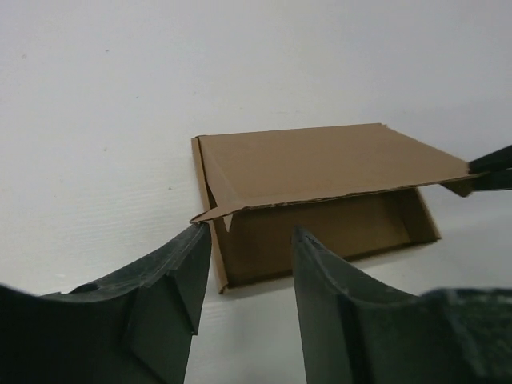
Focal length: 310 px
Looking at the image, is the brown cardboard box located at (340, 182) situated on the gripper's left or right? right
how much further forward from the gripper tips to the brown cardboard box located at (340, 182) 4.3 cm
